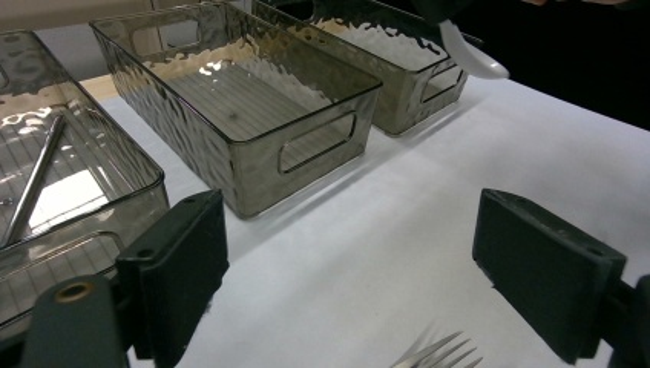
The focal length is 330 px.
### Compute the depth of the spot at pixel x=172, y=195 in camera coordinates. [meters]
About 0.27 meters from the camera.

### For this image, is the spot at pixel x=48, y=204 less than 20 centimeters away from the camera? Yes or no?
No

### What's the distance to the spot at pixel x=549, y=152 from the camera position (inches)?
Looks like 15 inches.

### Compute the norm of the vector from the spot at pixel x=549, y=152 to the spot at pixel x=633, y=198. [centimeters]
The distance is about 9 centimeters.

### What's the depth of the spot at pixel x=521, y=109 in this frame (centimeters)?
I'd say 45 centimeters.

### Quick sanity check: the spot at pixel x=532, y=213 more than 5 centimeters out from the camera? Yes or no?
Yes

